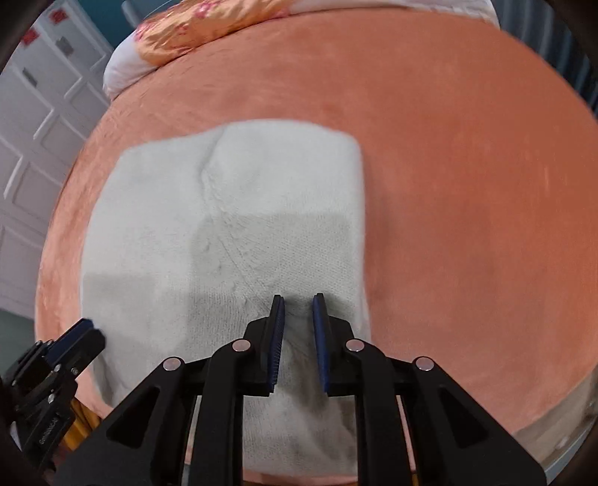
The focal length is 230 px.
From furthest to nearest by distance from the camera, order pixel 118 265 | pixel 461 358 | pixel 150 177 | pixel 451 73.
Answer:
pixel 451 73 → pixel 150 177 → pixel 118 265 → pixel 461 358

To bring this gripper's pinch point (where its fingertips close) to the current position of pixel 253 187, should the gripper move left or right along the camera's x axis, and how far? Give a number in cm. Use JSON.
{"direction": "left", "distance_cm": 3.0}

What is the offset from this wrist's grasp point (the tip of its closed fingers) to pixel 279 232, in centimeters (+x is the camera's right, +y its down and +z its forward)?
(-1.2, -4.3, 0.5)

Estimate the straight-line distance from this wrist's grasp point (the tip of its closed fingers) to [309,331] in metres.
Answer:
0.017

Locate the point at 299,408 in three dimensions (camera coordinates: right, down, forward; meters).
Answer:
(0.001, 0.093, 0.106)

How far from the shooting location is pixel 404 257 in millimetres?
145

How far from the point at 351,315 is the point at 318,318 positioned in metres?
0.026

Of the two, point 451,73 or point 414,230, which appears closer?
point 414,230

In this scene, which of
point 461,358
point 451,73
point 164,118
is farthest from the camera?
point 164,118

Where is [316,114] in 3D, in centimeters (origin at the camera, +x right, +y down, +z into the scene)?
(2.0, -14.0, 22.3)

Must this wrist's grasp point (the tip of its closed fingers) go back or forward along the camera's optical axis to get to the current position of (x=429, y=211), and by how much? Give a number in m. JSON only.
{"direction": "forward", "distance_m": 0.023}

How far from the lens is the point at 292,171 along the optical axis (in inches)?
5.75

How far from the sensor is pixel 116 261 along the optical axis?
146 mm

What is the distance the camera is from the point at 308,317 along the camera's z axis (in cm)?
11.9

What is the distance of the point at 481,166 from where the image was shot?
15.3 centimetres

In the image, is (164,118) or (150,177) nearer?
(150,177)

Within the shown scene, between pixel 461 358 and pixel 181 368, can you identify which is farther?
pixel 461 358

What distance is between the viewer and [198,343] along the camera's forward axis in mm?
121

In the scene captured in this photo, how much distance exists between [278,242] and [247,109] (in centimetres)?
22.3

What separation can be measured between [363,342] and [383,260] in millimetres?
81

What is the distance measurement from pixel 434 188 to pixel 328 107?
0.478 feet

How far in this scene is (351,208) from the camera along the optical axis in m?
0.134

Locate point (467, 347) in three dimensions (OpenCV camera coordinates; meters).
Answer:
(0.112, 0.069, 0.110)

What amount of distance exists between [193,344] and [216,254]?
0.193ft

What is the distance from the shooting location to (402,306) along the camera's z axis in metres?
0.134

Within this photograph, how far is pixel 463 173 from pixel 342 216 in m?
0.127

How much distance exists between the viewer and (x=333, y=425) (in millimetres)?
100
